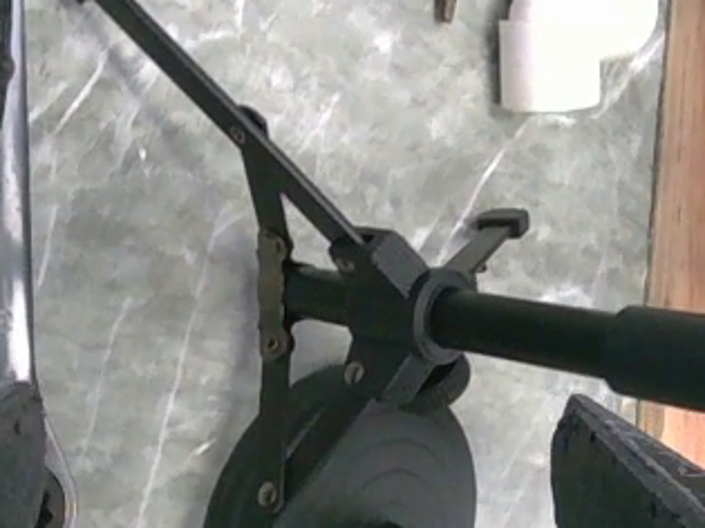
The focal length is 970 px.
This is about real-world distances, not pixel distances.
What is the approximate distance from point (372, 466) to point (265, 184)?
0.355ft

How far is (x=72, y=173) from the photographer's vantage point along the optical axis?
236 millimetres

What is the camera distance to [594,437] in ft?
0.415

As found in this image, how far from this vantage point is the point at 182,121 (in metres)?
0.257

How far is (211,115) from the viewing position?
0.739ft

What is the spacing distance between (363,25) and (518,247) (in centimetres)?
11.2

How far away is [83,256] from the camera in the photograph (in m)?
0.240

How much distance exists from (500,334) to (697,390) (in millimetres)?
47

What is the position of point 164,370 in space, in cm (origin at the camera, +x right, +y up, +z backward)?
(-5.1, -2.9, -25.9)

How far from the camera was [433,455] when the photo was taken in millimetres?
319

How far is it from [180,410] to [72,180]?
0.070 meters

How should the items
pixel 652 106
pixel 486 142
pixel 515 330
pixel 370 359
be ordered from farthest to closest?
pixel 652 106 → pixel 486 142 → pixel 370 359 → pixel 515 330

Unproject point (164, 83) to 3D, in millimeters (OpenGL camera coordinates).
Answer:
(-49, 47, -252)

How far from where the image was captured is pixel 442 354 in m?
0.228

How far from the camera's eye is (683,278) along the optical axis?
1.422 ft

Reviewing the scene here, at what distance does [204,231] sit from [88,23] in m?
0.062

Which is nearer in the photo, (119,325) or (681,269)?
(119,325)

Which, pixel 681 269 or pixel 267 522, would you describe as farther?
pixel 681 269

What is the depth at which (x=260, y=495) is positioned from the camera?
251mm

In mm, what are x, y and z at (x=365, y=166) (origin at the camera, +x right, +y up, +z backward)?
(4, 30, -307)

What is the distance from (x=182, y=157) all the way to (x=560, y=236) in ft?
0.595

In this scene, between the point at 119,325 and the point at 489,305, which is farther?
the point at 119,325

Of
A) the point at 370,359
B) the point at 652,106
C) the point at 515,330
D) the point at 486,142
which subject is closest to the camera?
the point at 515,330
